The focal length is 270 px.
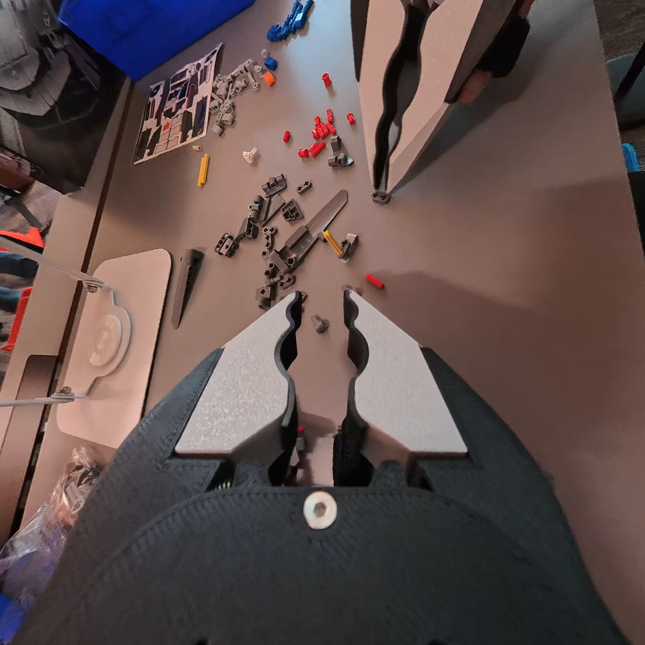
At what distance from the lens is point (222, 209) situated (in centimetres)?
30.0

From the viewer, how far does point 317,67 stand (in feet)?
0.93

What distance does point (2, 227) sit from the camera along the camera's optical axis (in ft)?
9.97

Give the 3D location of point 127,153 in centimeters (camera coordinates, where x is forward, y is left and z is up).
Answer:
(43.1, 31.1, 27.0)

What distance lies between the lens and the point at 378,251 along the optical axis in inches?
8.21

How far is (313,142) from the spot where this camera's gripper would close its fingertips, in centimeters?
19.4

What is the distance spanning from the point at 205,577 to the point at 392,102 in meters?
0.24

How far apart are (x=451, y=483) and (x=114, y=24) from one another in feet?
2.16

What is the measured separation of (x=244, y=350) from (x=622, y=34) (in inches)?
59.61

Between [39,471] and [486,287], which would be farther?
[39,471]

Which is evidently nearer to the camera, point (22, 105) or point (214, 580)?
point (214, 580)

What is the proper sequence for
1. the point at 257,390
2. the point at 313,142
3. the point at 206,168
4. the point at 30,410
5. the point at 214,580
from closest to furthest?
the point at 214,580
the point at 257,390
the point at 313,142
the point at 206,168
the point at 30,410

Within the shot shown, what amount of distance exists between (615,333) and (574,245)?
0.173 ft

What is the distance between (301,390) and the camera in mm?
210

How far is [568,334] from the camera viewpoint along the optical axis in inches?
5.85

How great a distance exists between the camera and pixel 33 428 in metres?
0.37

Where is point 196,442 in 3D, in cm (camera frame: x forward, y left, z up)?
(6.4, 3.0, -2.9)

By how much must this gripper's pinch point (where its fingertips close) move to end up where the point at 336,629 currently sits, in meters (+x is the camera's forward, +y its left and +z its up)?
(-0.114, -0.002, -0.058)

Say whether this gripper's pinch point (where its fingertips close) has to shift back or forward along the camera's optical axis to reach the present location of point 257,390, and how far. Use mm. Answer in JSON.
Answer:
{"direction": "back", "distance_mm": 73}

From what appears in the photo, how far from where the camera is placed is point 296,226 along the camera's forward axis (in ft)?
0.82

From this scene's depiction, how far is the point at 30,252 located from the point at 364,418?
368 millimetres

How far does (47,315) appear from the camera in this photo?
1.404ft

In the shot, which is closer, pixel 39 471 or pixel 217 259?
pixel 217 259

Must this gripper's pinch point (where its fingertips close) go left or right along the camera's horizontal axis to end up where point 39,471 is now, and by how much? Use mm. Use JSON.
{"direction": "left", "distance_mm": 357}

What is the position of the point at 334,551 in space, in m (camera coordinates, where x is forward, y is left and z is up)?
(0.044, -0.002, -0.037)

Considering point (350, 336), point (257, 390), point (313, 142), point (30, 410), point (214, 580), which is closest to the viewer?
point (214, 580)

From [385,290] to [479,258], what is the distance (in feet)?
0.21
